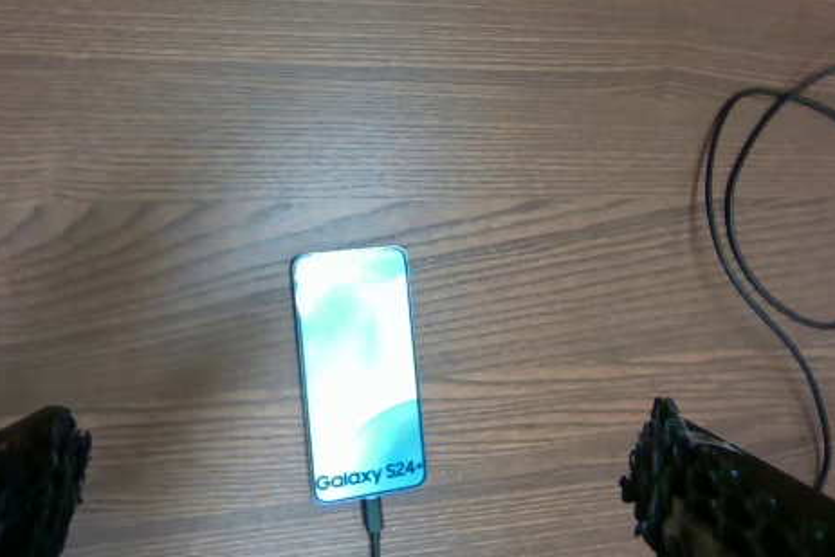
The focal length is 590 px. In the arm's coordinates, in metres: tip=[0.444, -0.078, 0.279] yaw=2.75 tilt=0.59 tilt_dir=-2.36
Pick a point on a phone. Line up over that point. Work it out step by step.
Phone: pixel (352, 283)
Going straight down, the gripper lands at: (250, 322)
Gap right in the image ≈ 0.063 m
Gap up in the image ≈ 0.025 m
Image right, in the arm's axes = (cos(yaw), sin(yaw)) = (cos(2.75), sin(2.75)) = (-0.924, 0.382)
Image up, in the arm's axes = (-sin(yaw), cos(yaw)) = (-0.382, -0.924)
Move = gap right · image right + gap up · image up = 0.063 · (-0.924, 0.382) + 0.025 · (-0.382, -0.924) = (-0.068, 0.001) m
Goal = tip + move = (0.444, -0.078) + (-0.068, 0.001) = (0.376, -0.077) m
Length of the move = √((-0.068)² + 0.001²) = 0.068 m
Lined up to begin with (within 0.02 m)? 0.068 ≥ 0.02, so no
